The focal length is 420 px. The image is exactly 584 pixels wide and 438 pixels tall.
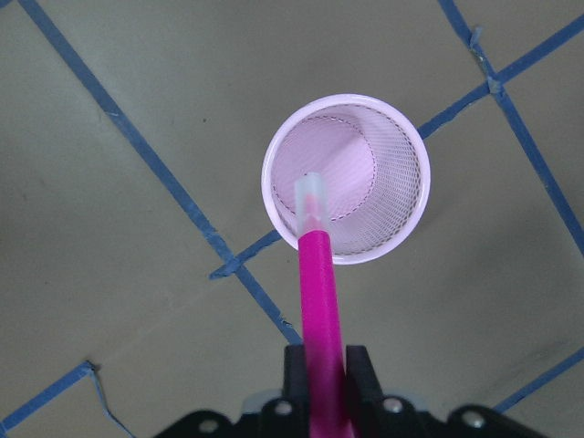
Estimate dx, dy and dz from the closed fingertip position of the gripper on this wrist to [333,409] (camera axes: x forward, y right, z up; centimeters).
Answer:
(-2.6, 0.1, -0.2)

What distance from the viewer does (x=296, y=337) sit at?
34.5cm

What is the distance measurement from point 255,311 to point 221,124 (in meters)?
0.147

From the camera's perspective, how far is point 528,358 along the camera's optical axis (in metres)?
0.366

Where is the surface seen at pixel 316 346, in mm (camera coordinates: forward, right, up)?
(152, 8, -46)

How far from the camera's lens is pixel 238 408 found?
1.161ft

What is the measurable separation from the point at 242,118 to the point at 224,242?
0.309 feet

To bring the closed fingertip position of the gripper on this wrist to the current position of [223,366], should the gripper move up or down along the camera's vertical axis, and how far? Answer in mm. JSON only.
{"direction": "down", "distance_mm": 62}

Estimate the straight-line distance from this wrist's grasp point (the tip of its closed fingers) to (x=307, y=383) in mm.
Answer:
34

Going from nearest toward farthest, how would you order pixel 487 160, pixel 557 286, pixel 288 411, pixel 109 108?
1. pixel 288 411
2. pixel 109 108
3. pixel 487 160
4. pixel 557 286

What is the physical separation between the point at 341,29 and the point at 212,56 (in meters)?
0.094

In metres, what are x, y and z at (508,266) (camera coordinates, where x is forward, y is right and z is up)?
(0.348, 0.176, -0.039)

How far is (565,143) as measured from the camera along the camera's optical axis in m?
0.332

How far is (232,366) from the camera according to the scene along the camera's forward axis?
0.346 meters

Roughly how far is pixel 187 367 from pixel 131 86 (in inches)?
8.66

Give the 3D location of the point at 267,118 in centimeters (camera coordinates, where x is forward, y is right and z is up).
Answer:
(31.1, -1.9, 7.4)

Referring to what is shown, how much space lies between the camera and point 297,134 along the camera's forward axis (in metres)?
0.311

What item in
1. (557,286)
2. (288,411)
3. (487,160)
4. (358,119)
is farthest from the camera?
(557,286)

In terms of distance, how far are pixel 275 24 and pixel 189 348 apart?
25.4 centimetres

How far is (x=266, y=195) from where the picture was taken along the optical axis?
0.223 m

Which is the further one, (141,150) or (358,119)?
(141,150)

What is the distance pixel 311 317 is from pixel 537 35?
0.291 meters

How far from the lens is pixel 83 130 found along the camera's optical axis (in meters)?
0.303

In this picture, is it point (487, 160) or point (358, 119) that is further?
point (487, 160)

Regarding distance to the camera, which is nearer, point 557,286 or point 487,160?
point 487,160

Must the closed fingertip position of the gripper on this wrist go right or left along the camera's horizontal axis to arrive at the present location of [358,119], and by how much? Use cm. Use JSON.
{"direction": "right", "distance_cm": 3.0}

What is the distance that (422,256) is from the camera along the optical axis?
34.1 cm
